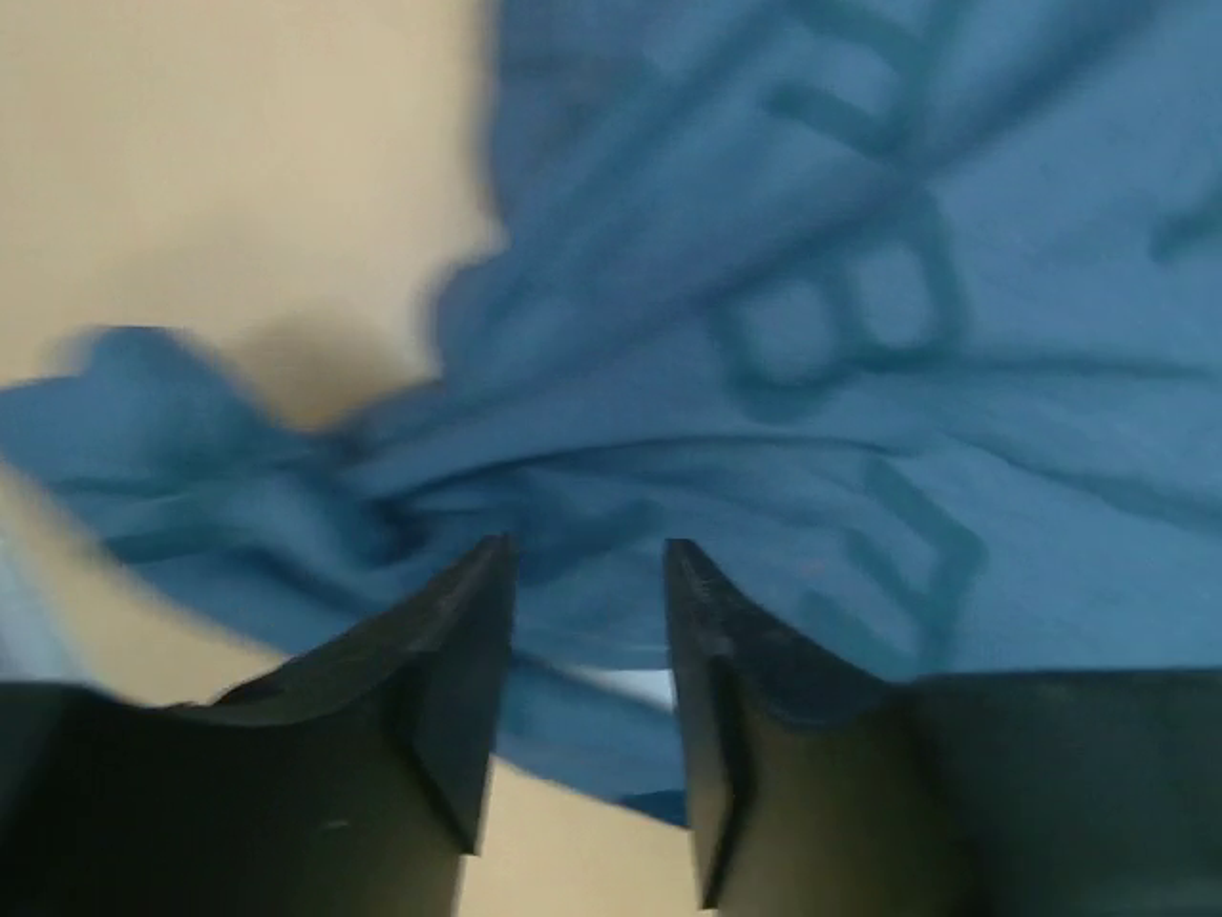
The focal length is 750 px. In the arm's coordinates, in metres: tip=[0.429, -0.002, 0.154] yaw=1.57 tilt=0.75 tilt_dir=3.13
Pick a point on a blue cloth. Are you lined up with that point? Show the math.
Blue cloth: pixel (846, 306)
Spot straight below the gripper: (596, 493)
Error right in the picture ~ 0.066 m
Error up in the picture ~ 0.051 m
Picture right, in the arm's axes = (cos(yaw), sin(yaw)) = (cos(1.57), sin(1.57)) = (0.001, 1.000)
Picture up, in the arm's axes = (-sin(yaw), cos(yaw)) = (-1.000, 0.001)
Move = error right * picture right + error up * picture up = 0.066 * (0.001, 1.000) + 0.051 * (-1.000, 0.001) = (-0.051, 0.066) m
New position = tip + move = (0.429, -0.002) + (-0.051, 0.066) = (0.378, 0.064) m
Distance to move = sqrt((-0.051)**2 + 0.066**2) = 0.083 m
Lined up (within 0.02 m)? 0.083 >= 0.02, so no
